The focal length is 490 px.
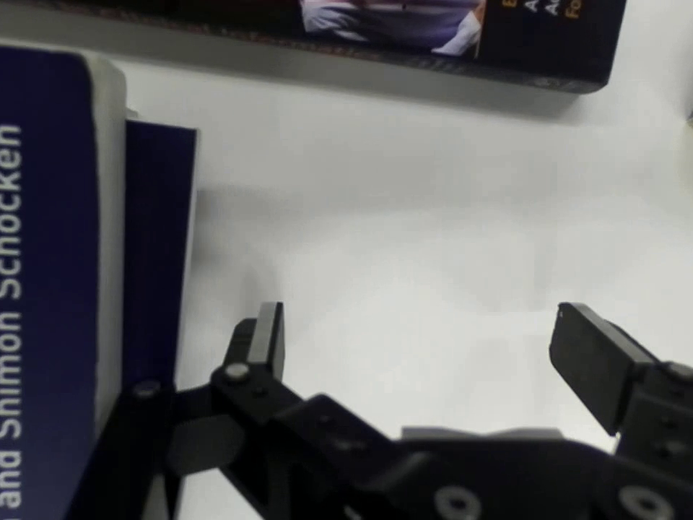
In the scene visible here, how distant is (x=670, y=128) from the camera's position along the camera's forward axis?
0.567ft

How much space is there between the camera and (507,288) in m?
0.171

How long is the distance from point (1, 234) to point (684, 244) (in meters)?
0.204

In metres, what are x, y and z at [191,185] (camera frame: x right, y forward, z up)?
(-0.035, 0.111, 0.017)

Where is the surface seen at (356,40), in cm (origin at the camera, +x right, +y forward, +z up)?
(0.3, 13.9, 6.2)

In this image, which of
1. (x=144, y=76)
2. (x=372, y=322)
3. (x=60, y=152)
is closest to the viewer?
(x=60, y=152)

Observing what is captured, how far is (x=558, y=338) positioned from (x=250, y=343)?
0.096 meters

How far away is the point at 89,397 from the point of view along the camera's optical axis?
102 millimetres

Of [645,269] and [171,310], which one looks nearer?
[171,310]

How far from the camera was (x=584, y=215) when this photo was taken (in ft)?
0.563

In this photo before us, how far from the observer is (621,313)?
179mm

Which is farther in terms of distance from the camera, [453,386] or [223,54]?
[453,386]

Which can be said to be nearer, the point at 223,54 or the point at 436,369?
the point at 223,54

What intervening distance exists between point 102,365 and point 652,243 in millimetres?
177

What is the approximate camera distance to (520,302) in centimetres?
17.2

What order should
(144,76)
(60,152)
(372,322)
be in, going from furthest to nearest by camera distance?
1. (372,322)
2. (144,76)
3. (60,152)

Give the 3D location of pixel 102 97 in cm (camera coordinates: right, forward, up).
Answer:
(-4.7, 9.3, 3.1)

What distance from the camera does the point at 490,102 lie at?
0.161 m

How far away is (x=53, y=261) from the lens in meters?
0.095

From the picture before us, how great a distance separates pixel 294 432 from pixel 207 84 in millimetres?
106

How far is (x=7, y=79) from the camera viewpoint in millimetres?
87

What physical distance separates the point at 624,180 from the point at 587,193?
14 millimetres

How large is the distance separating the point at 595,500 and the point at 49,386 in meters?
0.101
